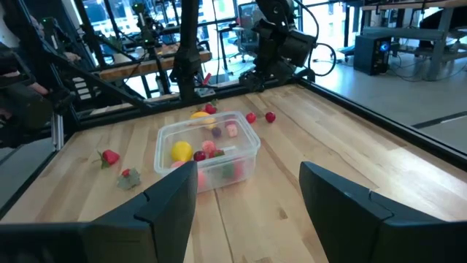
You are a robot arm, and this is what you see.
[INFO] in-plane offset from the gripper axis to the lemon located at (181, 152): 10.6 centimetres to the left / 13.3 centimetres down
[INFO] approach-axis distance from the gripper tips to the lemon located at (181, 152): 30.1 centimetres
